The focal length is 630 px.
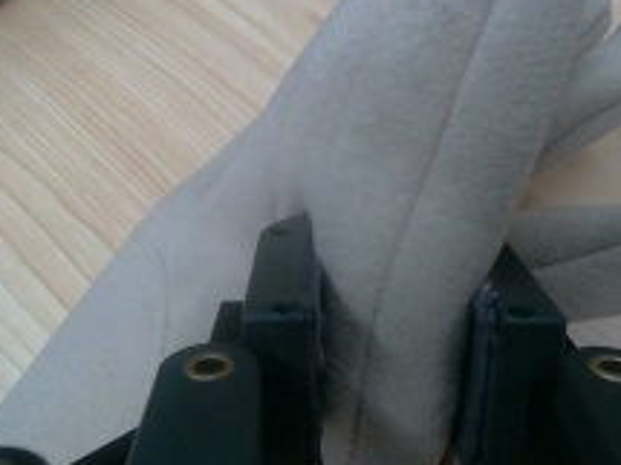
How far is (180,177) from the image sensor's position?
0.178 meters

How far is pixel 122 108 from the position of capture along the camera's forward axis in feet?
0.645

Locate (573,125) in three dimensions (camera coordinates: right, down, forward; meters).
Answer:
(0.049, -0.020, 0.117)

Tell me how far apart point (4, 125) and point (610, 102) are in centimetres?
17.7

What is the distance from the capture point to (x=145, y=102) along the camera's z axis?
19.6cm

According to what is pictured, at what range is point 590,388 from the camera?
0.067 m

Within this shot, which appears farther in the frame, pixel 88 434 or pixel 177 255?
pixel 177 255

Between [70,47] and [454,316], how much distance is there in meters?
0.183

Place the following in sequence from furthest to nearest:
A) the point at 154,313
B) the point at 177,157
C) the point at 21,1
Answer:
the point at 21,1
the point at 177,157
the point at 154,313

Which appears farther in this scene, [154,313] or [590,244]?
[154,313]

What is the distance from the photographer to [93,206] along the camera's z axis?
178mm

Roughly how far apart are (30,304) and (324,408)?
0.345ft

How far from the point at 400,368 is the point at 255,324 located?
23 millimetres

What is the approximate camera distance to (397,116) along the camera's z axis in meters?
0.087

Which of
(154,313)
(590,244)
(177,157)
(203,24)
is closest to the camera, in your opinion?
(590,244)

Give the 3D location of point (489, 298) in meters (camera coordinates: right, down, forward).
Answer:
(0.023, 0.009, 0.081)

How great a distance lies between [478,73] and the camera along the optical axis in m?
0.082

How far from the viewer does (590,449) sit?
61 millimetres

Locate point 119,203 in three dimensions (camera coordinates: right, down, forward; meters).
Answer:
(-0.054, -0.008, 0.177)

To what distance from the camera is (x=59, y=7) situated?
230 mm

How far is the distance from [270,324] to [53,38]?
18.5cm

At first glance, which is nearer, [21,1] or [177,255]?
[177,255]

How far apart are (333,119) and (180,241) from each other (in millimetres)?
78
